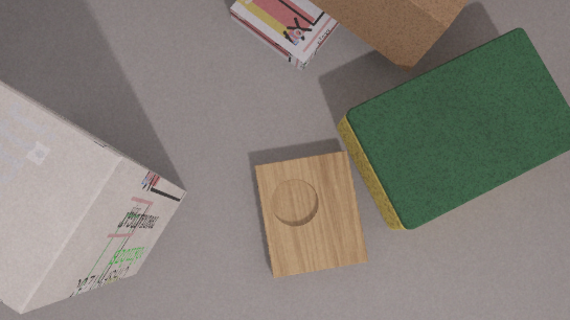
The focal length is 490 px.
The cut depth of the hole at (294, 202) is 4 mm.
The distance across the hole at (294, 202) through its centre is 27 mm.
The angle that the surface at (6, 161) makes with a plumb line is 90 degrees.
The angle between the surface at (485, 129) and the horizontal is 0 degrees.
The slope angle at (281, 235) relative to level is 0 degrees.
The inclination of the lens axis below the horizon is 81 degrees.
